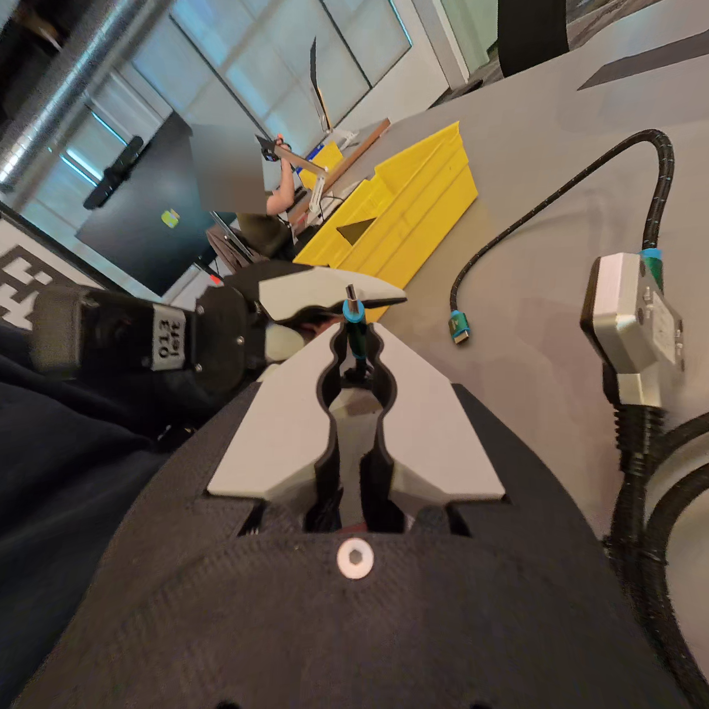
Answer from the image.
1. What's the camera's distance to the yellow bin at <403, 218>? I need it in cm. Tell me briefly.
The depth of the yellow bin at <403, 218> is 39.5 centimeters.
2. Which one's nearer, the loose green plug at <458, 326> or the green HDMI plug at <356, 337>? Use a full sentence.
Between the loose green plug at <458, 326> and the green HDMI plug at <356, 337>, the one that comes first in depth is the green HDMI plug.
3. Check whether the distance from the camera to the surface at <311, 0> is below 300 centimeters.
No
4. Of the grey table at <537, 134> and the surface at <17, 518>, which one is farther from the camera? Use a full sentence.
Comparing how far the surface at <17, 518> and the grey table at <537, 134> are from the camera, the farther is the grey table at <537, 134>.
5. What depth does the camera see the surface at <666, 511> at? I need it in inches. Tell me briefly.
The depth of the surface at <666, 511> is 4.9 inches.
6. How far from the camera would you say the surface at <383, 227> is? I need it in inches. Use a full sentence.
The surface at <383, 227> appears at a camera distance of 15.0 inches.
